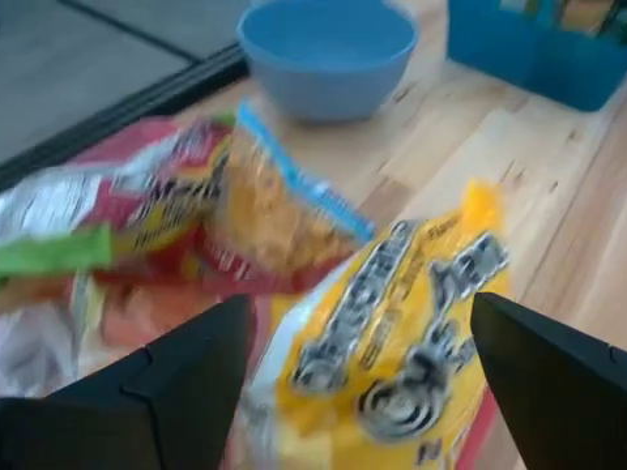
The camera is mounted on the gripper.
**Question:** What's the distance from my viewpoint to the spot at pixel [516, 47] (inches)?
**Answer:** 15.5 in.

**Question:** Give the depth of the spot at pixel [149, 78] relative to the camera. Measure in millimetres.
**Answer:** 2140 mm.

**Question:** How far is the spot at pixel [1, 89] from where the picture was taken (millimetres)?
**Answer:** 2091 mm.

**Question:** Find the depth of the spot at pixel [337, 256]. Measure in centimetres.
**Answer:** 18.4 cm.

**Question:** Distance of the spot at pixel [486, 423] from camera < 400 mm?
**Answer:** Yep.

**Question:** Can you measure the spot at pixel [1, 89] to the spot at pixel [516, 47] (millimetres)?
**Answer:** 2456 mm.

